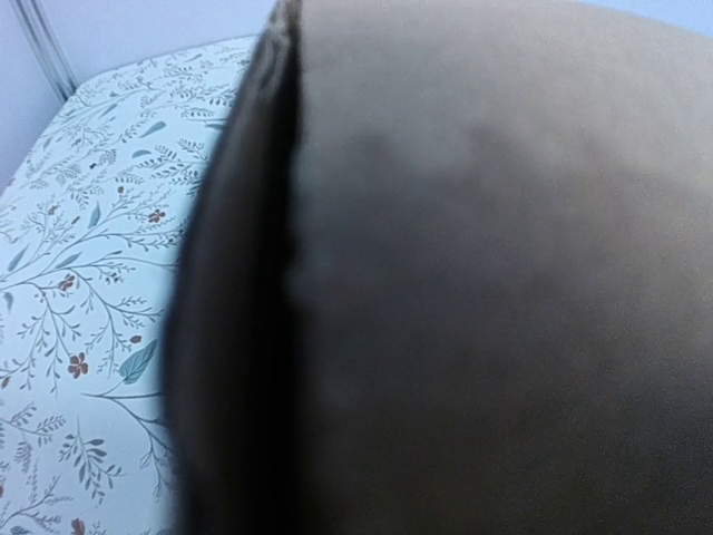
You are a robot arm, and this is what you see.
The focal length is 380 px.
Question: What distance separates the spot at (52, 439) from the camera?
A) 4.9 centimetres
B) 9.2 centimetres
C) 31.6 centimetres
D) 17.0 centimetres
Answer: D

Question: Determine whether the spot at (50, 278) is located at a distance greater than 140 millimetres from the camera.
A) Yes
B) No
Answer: A

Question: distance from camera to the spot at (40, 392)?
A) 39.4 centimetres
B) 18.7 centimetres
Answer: B

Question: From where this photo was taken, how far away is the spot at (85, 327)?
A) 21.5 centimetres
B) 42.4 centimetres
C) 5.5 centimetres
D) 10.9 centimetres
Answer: A

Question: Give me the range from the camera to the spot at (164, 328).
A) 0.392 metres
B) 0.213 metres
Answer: B

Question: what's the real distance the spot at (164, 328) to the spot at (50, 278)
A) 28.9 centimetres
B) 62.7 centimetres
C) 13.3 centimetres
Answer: C

